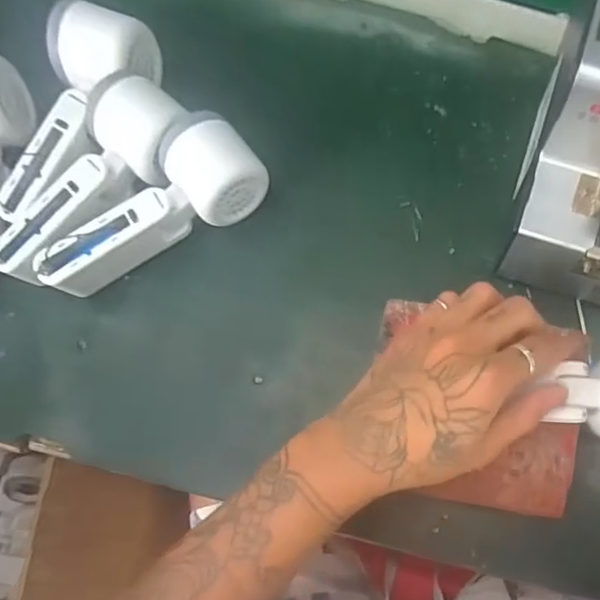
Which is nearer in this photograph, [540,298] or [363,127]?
[540,298]

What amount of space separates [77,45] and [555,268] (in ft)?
1.19

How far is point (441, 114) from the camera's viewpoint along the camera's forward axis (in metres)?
0.45

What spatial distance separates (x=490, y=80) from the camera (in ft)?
1.48

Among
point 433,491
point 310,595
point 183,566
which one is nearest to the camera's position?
point 183,566

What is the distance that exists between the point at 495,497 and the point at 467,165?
26.0 centimetres

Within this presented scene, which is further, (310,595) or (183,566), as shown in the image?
(310,595)

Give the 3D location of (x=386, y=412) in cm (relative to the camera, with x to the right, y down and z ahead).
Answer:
(4.8, 6.2, 28.4)

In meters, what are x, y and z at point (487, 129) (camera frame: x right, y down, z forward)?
(0.154, -0.132, 0.445)

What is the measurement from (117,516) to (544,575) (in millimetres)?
413

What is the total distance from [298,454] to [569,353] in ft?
0.59

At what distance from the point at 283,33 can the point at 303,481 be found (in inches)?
14.14

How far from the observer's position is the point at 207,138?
42.5cm

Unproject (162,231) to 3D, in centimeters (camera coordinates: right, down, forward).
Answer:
(-9.0, -4.1, 42.8)

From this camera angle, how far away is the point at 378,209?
438mm

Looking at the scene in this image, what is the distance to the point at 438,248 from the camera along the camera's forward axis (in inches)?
16.55

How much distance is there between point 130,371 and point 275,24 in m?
0.29

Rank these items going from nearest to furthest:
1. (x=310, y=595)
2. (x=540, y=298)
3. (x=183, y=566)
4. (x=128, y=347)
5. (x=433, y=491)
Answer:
(x=183, y=566), (x=433, y=491), (x=540, y=298), (x=128, y=347), (x=310, y=595)

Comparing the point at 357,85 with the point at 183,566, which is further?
the point at 357,85

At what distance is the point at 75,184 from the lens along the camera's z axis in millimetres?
428

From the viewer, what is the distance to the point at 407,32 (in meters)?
0.47

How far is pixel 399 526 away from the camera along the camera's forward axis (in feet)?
1.18

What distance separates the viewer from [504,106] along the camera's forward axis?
44.6cm
